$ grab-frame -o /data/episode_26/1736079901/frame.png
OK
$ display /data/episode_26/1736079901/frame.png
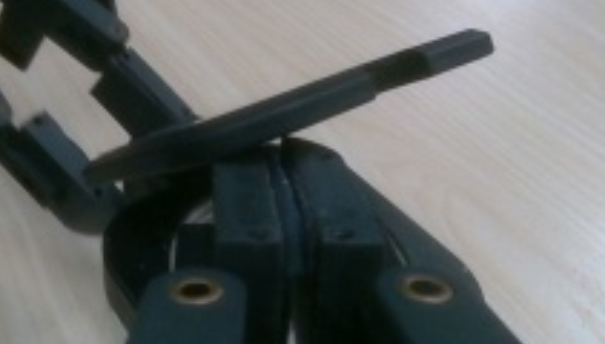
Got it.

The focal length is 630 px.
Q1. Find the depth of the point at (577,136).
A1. 367 millimetres.

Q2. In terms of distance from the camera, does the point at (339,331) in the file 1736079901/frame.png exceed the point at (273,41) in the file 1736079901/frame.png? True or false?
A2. False.

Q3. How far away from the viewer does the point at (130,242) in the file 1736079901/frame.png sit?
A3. 141 millimetres.

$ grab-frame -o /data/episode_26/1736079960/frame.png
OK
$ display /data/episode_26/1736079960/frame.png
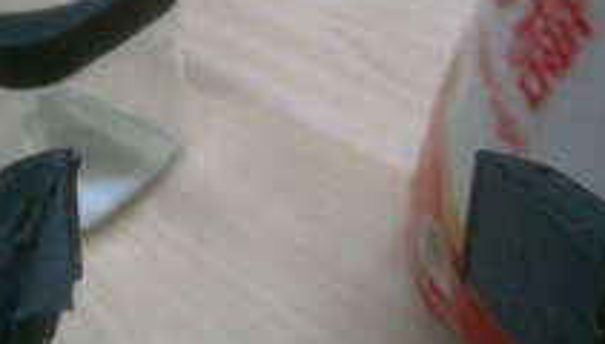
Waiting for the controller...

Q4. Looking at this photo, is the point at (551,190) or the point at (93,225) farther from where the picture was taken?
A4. The point at (93,225).

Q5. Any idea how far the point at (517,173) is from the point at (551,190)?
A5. 6 millimetres.

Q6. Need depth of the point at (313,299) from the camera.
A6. 204 millimetres.

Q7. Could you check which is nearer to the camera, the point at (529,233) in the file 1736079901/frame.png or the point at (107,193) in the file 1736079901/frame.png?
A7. The point at (107,193) in the file 1736079901/frame.png.

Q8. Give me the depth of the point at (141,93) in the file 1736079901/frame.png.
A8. 203 millimetres.

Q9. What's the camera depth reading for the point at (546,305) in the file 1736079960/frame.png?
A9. 88 millimetres.

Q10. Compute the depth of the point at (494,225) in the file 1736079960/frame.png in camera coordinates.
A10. 101 millimetres.

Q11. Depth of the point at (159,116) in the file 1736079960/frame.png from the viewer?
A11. 221 millimetres.

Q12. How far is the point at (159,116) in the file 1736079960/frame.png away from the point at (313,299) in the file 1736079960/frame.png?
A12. 84 millimetres.

